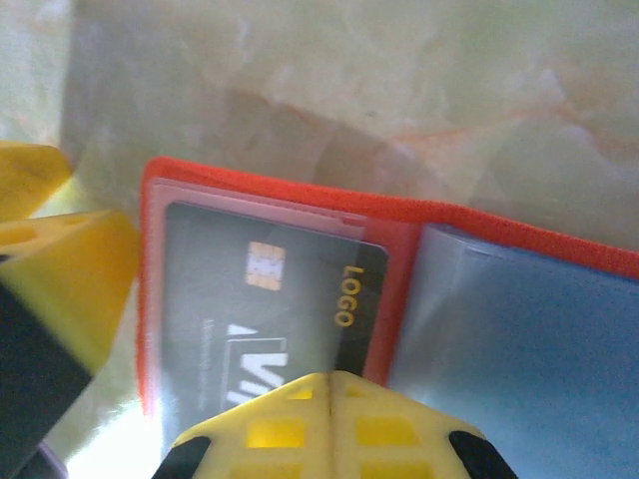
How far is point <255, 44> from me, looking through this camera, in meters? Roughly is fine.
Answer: Maybe 0.11 m.
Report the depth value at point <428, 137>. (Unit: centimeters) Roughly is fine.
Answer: Estimated at 9 cm.
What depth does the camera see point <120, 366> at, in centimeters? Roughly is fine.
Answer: The depth is 19 cm.
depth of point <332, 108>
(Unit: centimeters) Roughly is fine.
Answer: 10 cm or so.
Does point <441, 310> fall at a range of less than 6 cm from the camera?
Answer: nope
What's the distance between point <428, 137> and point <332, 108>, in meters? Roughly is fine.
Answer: The distance is about 0.03 m.
